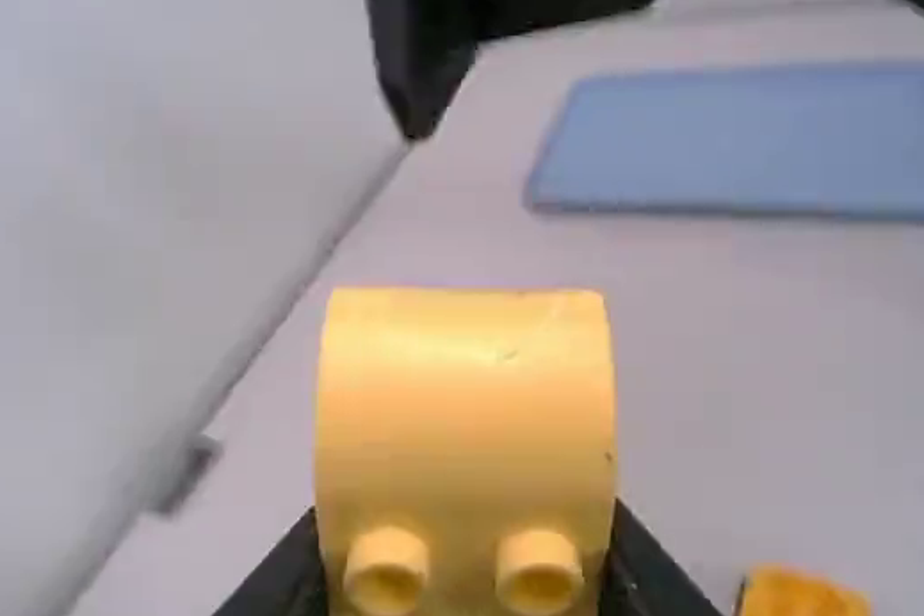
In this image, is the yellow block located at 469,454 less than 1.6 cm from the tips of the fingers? no
